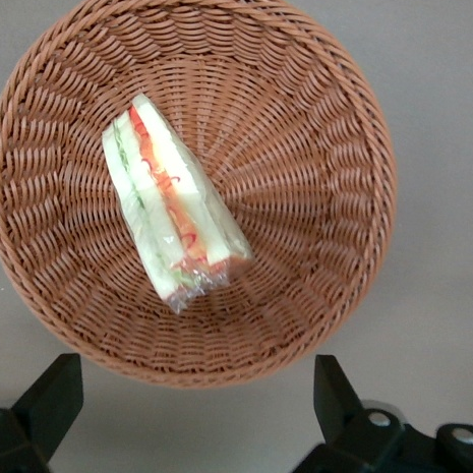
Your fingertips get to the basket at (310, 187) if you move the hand 0.077 metres to the right, 0.063 metres up and 0.165 metres forward.
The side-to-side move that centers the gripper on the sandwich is 0.021 metres to the left.
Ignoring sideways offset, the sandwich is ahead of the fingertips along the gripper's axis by 0.073 metres.
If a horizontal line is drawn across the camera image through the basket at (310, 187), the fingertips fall below it.
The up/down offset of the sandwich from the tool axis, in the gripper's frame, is 0.053 metres up.
